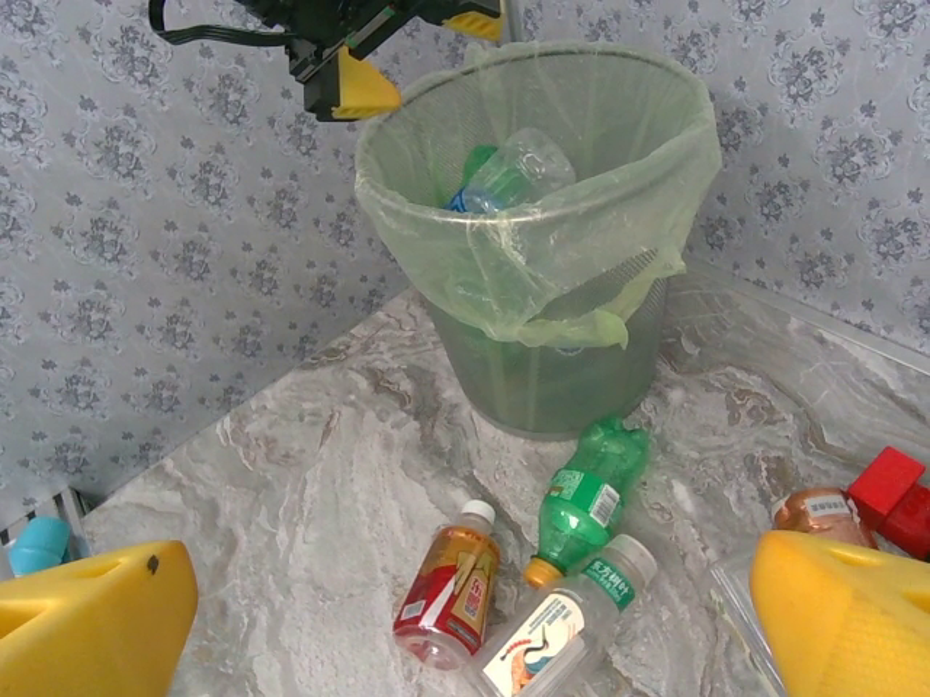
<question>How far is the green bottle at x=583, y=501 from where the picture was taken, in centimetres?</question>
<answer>Somewhere near 44.9 centimetres.</answer>
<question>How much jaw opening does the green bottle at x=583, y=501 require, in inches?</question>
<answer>2.4 inches</answer>
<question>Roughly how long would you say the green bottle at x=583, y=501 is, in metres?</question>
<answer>Around 0.152 metres, longest side.</answer>
